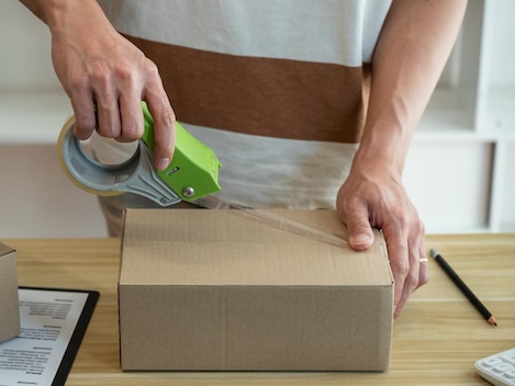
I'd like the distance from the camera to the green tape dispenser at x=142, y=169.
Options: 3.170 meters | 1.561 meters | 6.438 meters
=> 1.561 meters
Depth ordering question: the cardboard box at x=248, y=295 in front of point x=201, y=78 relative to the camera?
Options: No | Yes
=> Yes
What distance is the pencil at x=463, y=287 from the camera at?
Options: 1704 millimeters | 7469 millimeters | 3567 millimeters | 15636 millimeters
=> 1704 millimeters
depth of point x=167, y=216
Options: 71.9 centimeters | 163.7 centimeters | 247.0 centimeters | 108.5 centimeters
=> 163.7 centimeters
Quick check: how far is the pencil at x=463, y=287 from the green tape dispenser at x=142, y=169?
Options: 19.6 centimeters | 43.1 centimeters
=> 43.1 centimeters
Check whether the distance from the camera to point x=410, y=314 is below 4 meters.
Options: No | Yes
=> Yes
